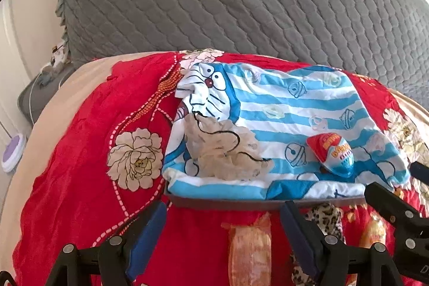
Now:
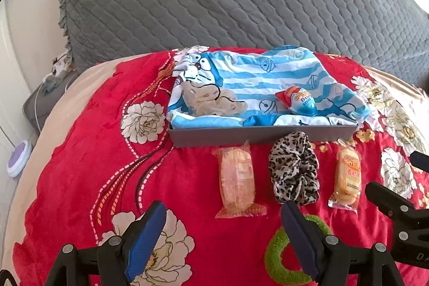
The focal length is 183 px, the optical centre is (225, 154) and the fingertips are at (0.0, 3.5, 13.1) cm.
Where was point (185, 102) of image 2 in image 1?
[188, 151]
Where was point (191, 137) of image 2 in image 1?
[196, 203]
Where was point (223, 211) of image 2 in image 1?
out of view
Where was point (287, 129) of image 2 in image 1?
[318, 202]
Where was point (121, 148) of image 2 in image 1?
[108, 197]
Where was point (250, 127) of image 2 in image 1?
[275, 201]
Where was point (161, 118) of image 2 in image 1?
[158, 156]
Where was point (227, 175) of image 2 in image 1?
[240, 266]
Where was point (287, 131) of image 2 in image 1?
[318, 203]
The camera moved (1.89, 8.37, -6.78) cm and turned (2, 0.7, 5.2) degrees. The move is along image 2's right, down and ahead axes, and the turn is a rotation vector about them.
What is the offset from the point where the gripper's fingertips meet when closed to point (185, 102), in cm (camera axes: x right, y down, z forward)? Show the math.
In image 1: (188, 151)
Lens distortion: small
Without the rotation = (188, 151) rotated by (-2, -0.7, -5.2) degrees = (186, 161)
Parallax in y = 161 - 102 = 59 px
Pixels from centre = 161 - 154 = 7 px
Depth = (focal length * move down - pixels from centre * move ahead) / parallax = (183 * 8.37 - 7 * (-6.78)) / 59 = (1531.71 - (-47.46)) / 59 = 1579.17 / 59 = 26.8 cm
Right of the camera ~ -6.2 cm
Down from the camera ~ -7.9 cm
Offset = (right, down, depth) - fingertips = (-6.2, -7.9, 26.8) - (0.0, 3.5, 13.1) = (-6.2, -11.4, 13.7) cm
Is that point where the fingertips would close? no
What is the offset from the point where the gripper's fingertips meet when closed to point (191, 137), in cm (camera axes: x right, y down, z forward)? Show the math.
In image 1: (196, 203)
Lens distortion: small
Without the rotation = (196, 203) rotated by (-2, -0.7, -5.2) degrees = (198, 213)
Parallax in y = 213 - 137 = 76 px
Pixels from centre = 213 - 154 = 59 px
Depth = (focal length * move down - pixels from centre * move ahead) / parallax = (183 * 8.37 - 59 * (-6.78)) / 76 = (1531.71 - (-400.02)) / 76 = 1931.73 / 76 = 25.4 cm
Right of the camera = (x - centre x) * depth / focal length = (191 - 225) * 25.4 / 183 = -4.7 cm
Down from the camera = (y - centre y) * depth / focal length = (137 - 154) * 25.4 / 183 = -2.4 cm
Offset = (right, down, depth) - fingertips = (-4.7, -2.4, 25.4) - (0.0, 3.5, 13.1) = (-4.7, -5.9, 12.3) cm
Is that point where the fingertips would close? no
